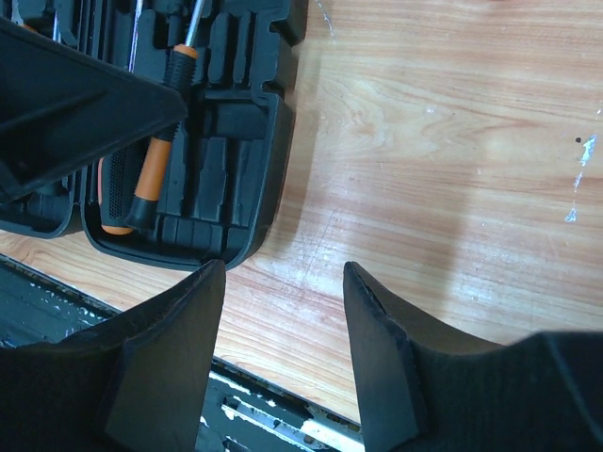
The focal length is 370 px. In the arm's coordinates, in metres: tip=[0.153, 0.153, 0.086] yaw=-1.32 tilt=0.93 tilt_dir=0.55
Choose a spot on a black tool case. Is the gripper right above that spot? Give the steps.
Black tool case: at (227, 169)
Going straight down, the gripper lands at: (336, 256)
Error right in the picture ~ -0.061 m
Error up in the picture ~ 0.053 m
Picture right, in the arm's axes = (cos(yaw), sin(yaw)) = (cos(-1.32), sin(-1.32)) = (0.248, -0.969)
Picture up, in the arm's axes = (-sin(yaw), cos(yaw)) = (0.969, 0.248)
Move = error right * picture right + error up * picture up = -0.061 * (0.248, -0.969) + 0.053 * (0.969, 0.248) = (0.036, 0.072) m
New position = tip + move = (0.153, 0.153) + (0.036, 0.072) = (0.189, 0.225) m
Distance to move = sqrt(0.036**2 + 0.072**2) = 0.080 m
Lined up (within 0.02 m)? 0.080 >= 0.02, so no
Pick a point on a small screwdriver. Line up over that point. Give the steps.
Small screwdriver: at (183, 58)
Going straight down, the gripper lands at: (336, 256)
Error right in the picture ~ -0.055 m
Error up in the picture ~ 0.099 m
Picture right, in the arm's axes = (cos(yaw), sin(yaw)) = (cos(-1.32), sin(-1.32)) = (0.248, -0.969)
Picture up, in the arm's axes = (-sin(yaw), cos(yaw)) = (0.969, 0.248)
Move = error right * picture right + error up * picture up = -0.055 * (0.248, -0.969) + 0.099 * (0.969, 0.248) = (0.082, 0.078) m
New position = tip + move = (0.153, 0.153) + (0.082, 0.078) = (0.235, 0.231) m
Distance to move = sqrt(0.082**2 + 0.078**2) = 0.113 m
Lined up before the move (within 0.02 m)? 0.113 >= 0.02, so no
